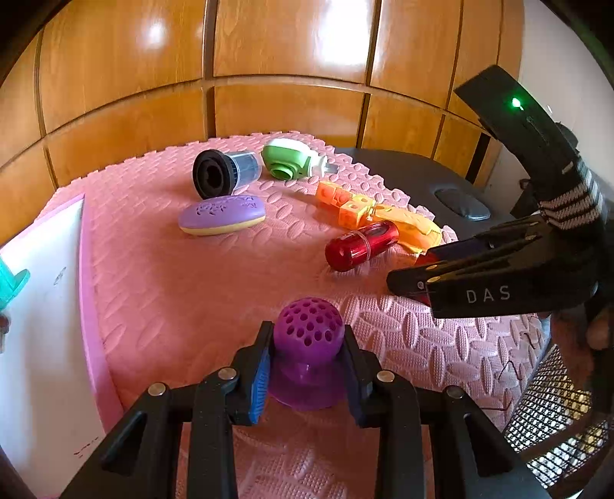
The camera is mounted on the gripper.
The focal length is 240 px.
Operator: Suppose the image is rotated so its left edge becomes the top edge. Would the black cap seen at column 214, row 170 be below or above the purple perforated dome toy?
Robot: Above
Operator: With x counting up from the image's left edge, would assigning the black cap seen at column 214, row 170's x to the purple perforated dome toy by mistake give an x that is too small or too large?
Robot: Too small
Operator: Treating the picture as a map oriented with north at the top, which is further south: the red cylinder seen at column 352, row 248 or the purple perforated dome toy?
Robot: The purple perforated dome toy
